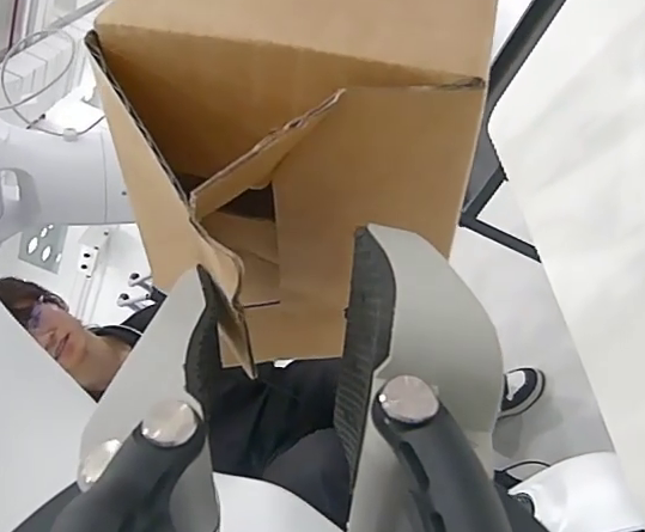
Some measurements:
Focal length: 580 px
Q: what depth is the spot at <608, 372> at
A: 33.4 centimetres
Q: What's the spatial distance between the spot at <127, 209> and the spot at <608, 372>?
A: 39.7 centimetres
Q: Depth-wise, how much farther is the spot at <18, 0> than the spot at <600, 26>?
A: 427.2 centimetres
